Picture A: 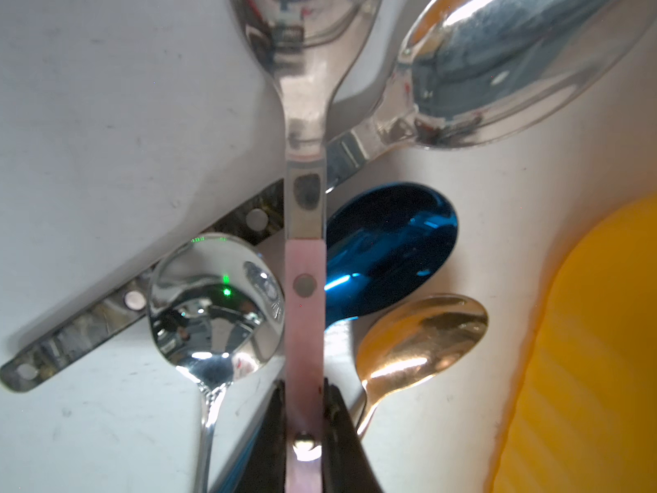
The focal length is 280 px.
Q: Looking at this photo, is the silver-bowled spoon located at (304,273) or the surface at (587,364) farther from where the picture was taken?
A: The surface at (587,364)
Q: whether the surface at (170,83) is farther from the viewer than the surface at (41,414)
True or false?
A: False
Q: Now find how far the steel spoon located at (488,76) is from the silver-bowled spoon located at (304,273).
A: 6.4 centimeters
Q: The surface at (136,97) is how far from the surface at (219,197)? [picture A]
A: 3.4 centimeters
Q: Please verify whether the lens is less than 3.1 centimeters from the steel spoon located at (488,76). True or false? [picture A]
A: False
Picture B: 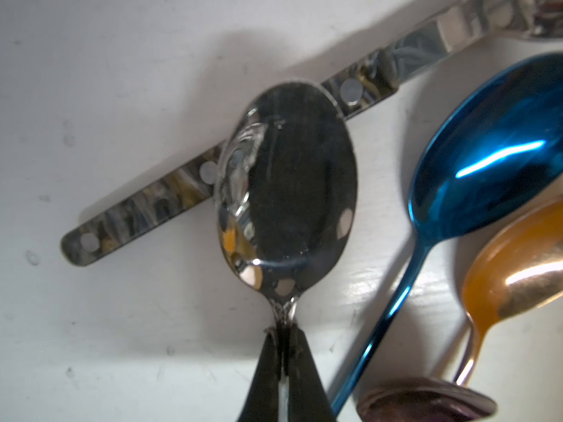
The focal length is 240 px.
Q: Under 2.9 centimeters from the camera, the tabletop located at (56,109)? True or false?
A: False
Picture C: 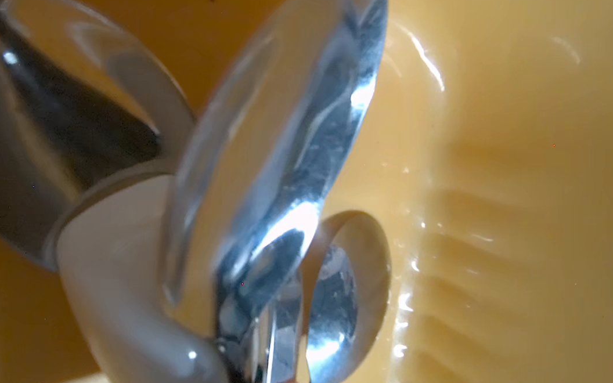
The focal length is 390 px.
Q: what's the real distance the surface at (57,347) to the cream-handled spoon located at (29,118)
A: 5.4 centimeters
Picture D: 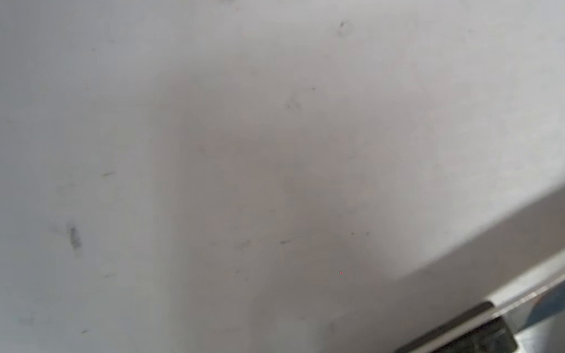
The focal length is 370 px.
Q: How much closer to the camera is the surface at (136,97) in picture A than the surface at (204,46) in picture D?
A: 2.1 centimeters
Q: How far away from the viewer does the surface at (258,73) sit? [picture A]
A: 7.7 centimeters
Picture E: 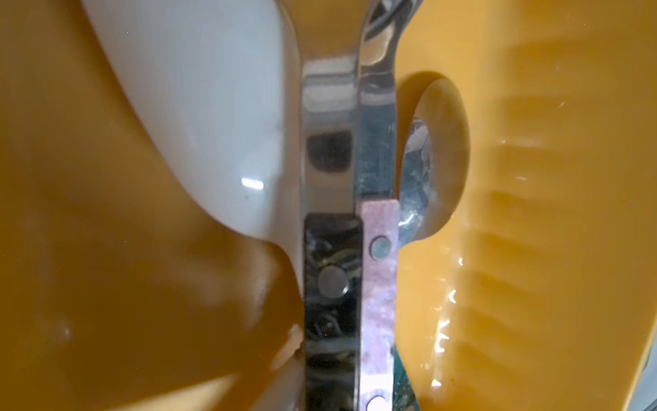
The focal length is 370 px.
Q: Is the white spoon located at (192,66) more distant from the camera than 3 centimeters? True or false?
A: True
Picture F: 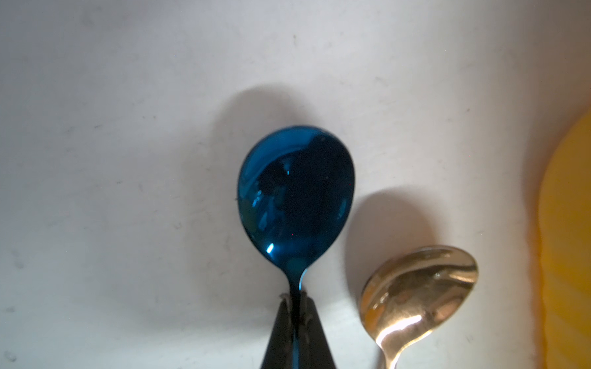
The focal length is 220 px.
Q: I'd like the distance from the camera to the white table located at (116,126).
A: 7.9 centimeters
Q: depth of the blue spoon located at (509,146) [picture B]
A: 6.6 centimeters
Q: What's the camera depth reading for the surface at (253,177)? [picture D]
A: 9.6 centimeters
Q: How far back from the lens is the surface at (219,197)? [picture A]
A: 8.6 centimeters
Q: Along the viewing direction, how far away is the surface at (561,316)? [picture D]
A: 8.4 centimeters
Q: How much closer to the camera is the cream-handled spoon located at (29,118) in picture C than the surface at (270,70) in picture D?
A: 2.6 centimeters
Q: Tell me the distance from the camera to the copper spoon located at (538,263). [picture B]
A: 7.6 centimeters
